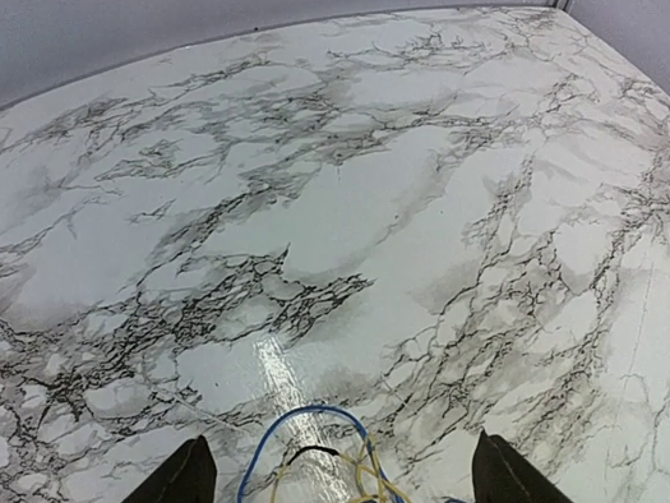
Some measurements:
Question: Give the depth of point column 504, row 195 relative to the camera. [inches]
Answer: Roughly 12 inches.

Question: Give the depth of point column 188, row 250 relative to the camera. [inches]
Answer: Roughly 10 inches.

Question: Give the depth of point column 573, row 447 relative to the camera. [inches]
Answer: Roughly 8 inches.

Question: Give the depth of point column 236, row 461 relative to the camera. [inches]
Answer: Roughly 8 inches.

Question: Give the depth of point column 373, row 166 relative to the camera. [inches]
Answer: Roughly 13 inches.

